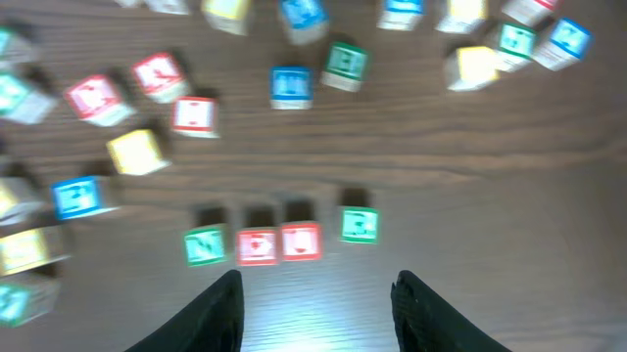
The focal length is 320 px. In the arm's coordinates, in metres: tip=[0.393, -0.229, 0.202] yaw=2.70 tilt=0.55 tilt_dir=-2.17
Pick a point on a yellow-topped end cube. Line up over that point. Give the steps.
Yellow-topped end cube: at (23, 245)
Spot straight below the gripper: (294, 233)
Error right in the image ≈ -0.219 m
Error up in the image ≈ -0.012 m
Image right, in the arm's axes = (cos(yaw), sin(yaw)) = (cos(2.70), sin(2.70)) = (-0.904, 0.427)
Image up, in the arm's axes = (-sin(yaw), cos(yaw)) = (-0.427, -0.904)
Move = error right × image right + error up × image up = -0.219 × (-0.904, 0.427) + (-0.012) × (-0.427, -0.904) = (0.203, -0.083) m
Goal = tip + move = (0.393, -0.229) + (0.203, -0.083) = (0.596, -0.312) m
Length of the move = √(0.203² + (-0.083)²) = 0.219 m
Already lined up (within 0.02 m)? 0.219 ≥ 0.02, so no
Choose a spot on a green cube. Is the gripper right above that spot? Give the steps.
Green cube: at (360, 216)
Spot straight below the gripper: (294, 233)
Error right in the image ≈ 0.056 m
Error up in the image ≈ 0.014 m
Image right, in the arm's axes = (cos(yaw), sin(yaw)) = (cos(2.70), sin(2.70)) = (-0.904, 0.427)
Image up, in the arm's axes = (-sin(yaw), cos(yaw)) = (-0.427, -0.904)
Move = error right × image right + error up × image up = 0.056 × (-0.904, 0.427) + 0.014 × (-0.427, -0.904) = (-0.057, 0.011) m
Goal = tip + move = (0.393, -0.229) + (-0.057, 0.011) = (0.336, -0.218) m
Length of the move = √((-0.057)² + 0.011²) = 0.058 m
Lined up (within 0.02 m)? 0.058 ≥ 0.02, so no
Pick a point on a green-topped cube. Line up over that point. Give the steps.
Green-topped cube: at (347, 63)
Spot straight below the gripper: (294, 233)
Error right in the image ≈ 0.044 m
Error up in the image ≈ 0.150 m
Image right, in the arm's axes = (cos(yaw), sin(yaw)) = (cos(2.70), sin(2.70)) = (-0.904, 0.427)
Image up, in the arm's axes = (-sin(yaw), cos(yaw)) = (-0.427, -0.904)
Move = error right × image right + error up × image up = 0.044 × (-0.904, 0.427) + 0.150 × (-0.427, -0.904) = (-0.104, -0.117) m
Goal = tip + move = (0.393, -0.229) + (-0.104, -0.117) = (0.289, -0.346) m
Length of the move = √((-0.104)² + (-0.117)²) = 0.157 m
Already lined up (within 0.02 m)? 0.157 ≥ 0.02, so no
